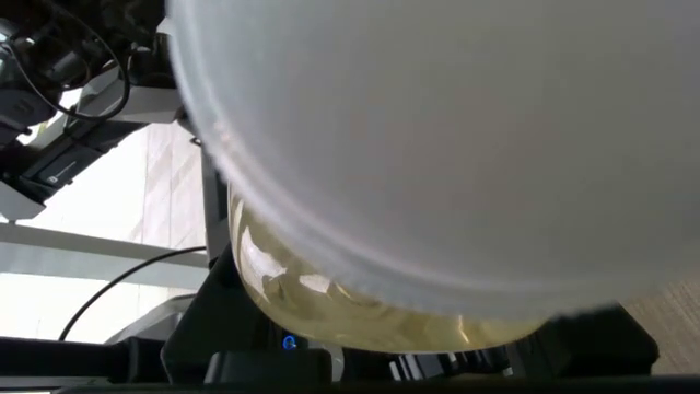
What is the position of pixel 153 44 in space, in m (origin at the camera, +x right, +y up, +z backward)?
(-0.220, 0.172, -0.400)

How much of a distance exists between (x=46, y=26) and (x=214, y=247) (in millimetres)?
303

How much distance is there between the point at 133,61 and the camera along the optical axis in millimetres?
405

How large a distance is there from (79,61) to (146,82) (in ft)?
0.21

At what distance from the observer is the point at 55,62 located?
1.255ft

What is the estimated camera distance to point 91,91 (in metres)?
0.42

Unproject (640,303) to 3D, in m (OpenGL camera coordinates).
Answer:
(0.210, -0.077, -0.251)

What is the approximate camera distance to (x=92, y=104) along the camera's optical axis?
428 millimetres

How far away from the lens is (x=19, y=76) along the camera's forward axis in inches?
14.86

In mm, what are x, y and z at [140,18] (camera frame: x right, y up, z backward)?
(-220, 189, -374)

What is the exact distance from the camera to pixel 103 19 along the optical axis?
37.0cm

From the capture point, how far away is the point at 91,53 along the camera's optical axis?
0.39 meters

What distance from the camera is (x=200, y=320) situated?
0.251 ft

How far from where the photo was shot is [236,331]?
0.248 ft
